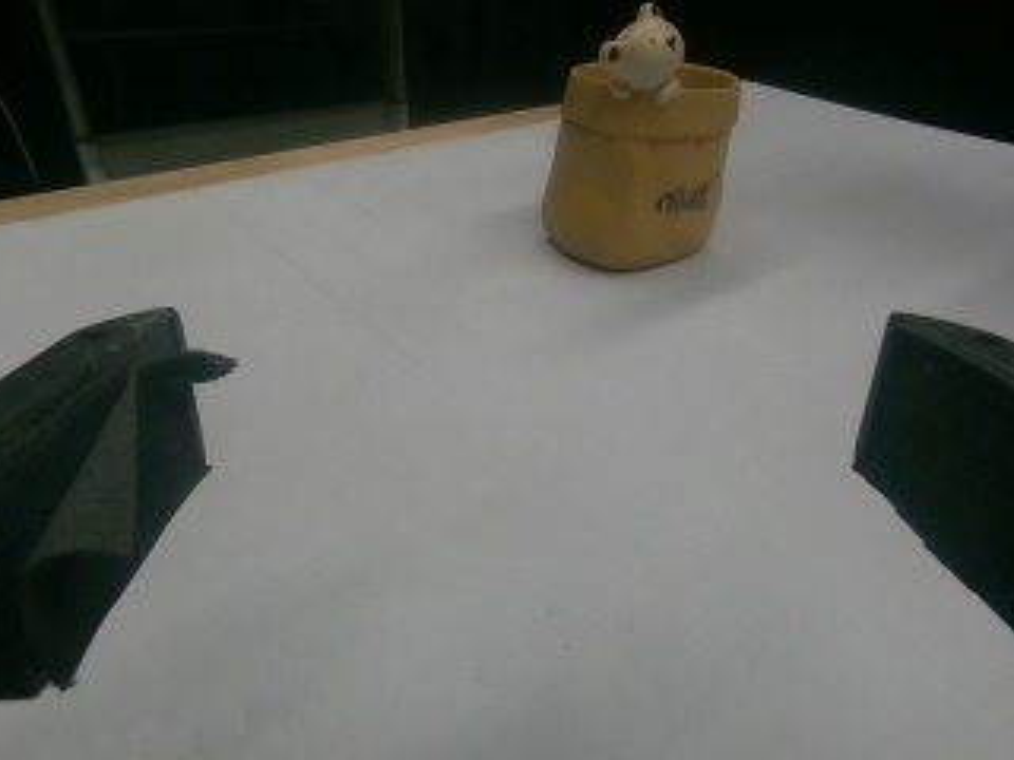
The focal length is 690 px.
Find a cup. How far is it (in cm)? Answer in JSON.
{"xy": [638, 169], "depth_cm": 39.1}
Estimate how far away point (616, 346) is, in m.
0.359
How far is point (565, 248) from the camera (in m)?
0.433
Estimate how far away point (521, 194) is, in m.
0.530
